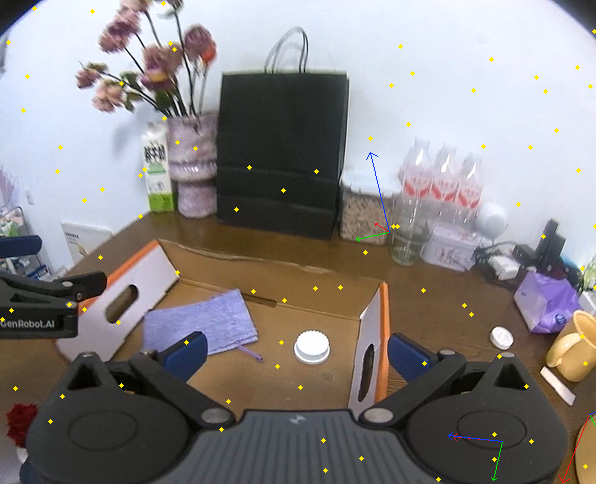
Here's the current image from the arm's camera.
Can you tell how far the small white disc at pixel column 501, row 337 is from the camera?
It's roughly 33.5 centimetres from the lens.
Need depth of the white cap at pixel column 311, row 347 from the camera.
Its depth is about 31.1 centimetres.
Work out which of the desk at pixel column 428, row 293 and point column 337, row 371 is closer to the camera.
Point column 337, row 371 is closest.
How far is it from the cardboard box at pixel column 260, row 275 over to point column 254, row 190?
25.2 centimetres
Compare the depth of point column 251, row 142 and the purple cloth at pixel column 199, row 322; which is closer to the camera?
Looks like the purple cloth at pixel column 199, row 322.
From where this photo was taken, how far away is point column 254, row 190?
It's roughly 55.2 centimetres from the lens.
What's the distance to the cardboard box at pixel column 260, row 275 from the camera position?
37.1 centimetres or so.
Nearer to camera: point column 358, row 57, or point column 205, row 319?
Point column 205, row 319, I think.
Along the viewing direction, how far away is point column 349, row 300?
35.8 centimetres, roughly.
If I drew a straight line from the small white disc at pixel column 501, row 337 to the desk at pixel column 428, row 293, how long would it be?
Just about 15.0 centimetres.
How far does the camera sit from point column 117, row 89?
Its depth is about 39.2 centimetres.
